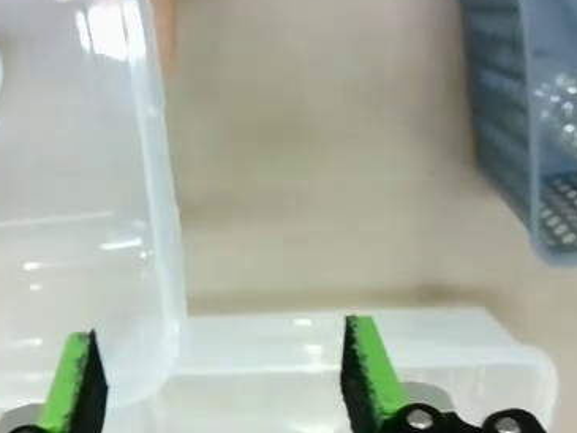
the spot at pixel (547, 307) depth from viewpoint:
44.7 centimeters.
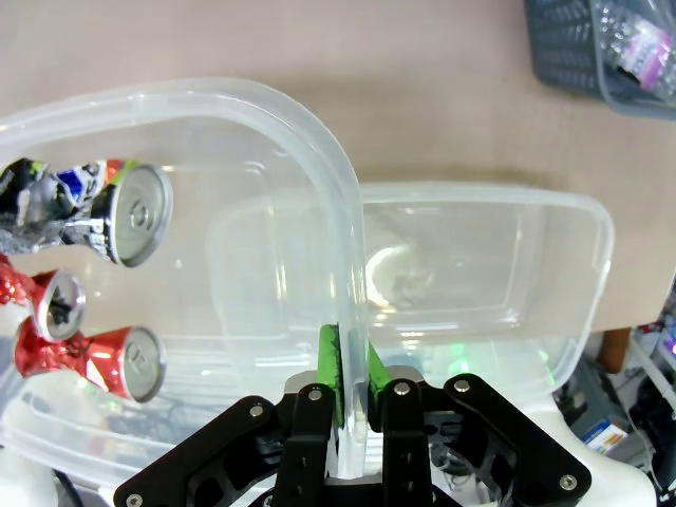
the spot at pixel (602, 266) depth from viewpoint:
27.1 centimeters.
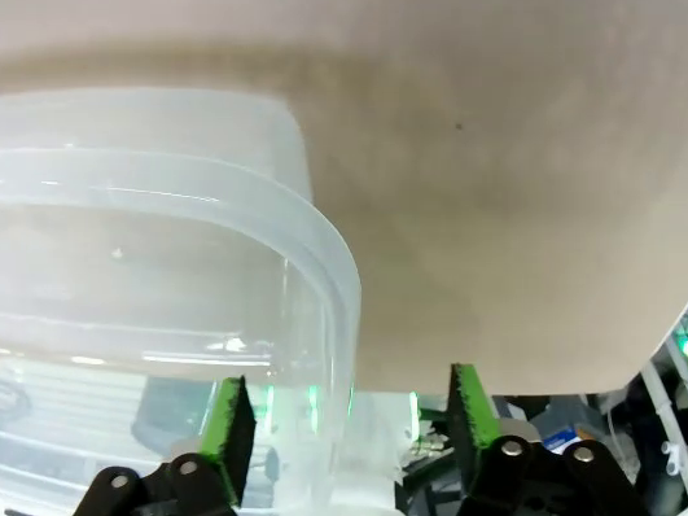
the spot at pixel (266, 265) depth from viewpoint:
22.0 centimeters.
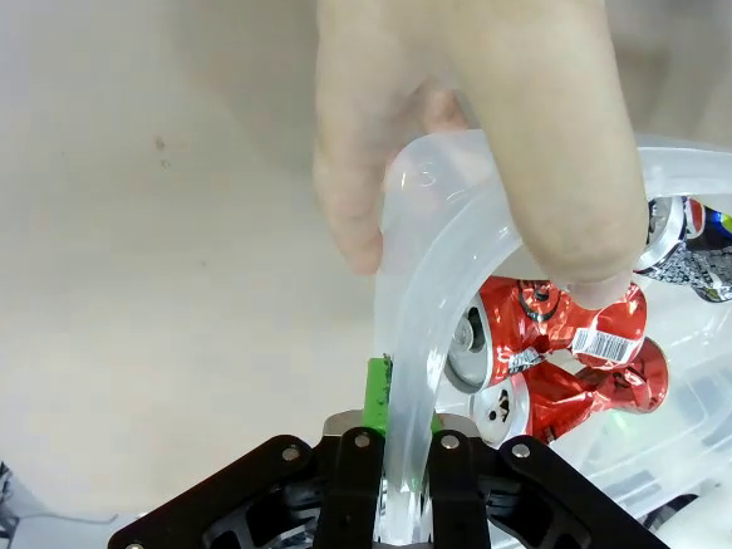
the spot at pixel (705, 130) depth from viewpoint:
33.7 centimeters.
